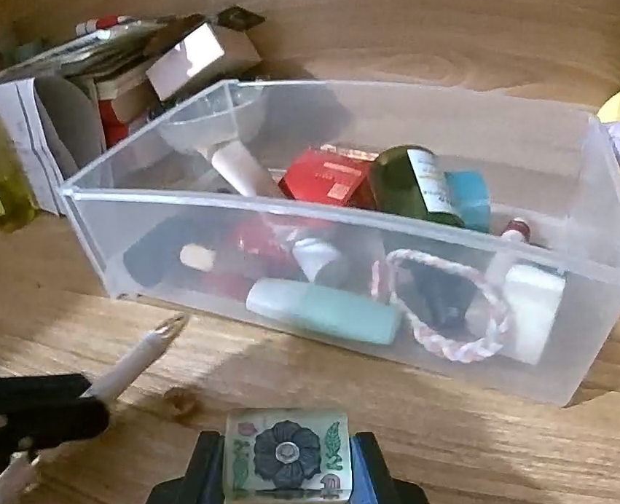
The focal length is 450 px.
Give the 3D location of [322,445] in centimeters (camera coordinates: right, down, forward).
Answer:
(0.4, 5.0, 11.1)

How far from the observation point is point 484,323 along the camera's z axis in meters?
0.15

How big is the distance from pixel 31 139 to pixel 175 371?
251 mm

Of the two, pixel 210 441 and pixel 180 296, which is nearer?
pixel 210 441

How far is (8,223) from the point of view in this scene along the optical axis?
362mm

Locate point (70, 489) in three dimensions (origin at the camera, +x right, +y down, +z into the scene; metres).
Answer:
(-0.101, 0.096, 0.151)

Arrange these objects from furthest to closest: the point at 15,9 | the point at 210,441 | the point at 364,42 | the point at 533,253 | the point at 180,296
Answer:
the point at 15,9
the point at 364,42
the point at 180,296
the point at 533,253
the point at 210,441

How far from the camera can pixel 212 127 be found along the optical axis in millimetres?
309

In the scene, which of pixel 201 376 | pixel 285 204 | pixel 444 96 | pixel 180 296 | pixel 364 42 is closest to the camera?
pixel 285 204

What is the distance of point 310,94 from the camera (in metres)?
0.29

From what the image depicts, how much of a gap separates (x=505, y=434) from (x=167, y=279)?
173 millimetres

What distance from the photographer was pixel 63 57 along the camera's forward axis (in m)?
0.30

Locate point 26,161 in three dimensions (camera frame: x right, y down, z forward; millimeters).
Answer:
(-246, -92, 339)

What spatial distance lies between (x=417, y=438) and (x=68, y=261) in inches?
10.49

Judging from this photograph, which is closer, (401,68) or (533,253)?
(533,253)

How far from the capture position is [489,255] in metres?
0.13

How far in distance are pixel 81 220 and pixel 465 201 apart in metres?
0.20

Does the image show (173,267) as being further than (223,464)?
Yes

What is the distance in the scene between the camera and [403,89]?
264 millimetres

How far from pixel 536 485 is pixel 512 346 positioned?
0.05 metres

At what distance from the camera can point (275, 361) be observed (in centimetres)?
19.7

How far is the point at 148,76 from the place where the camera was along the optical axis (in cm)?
34.8

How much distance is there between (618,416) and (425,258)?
0.11 meters
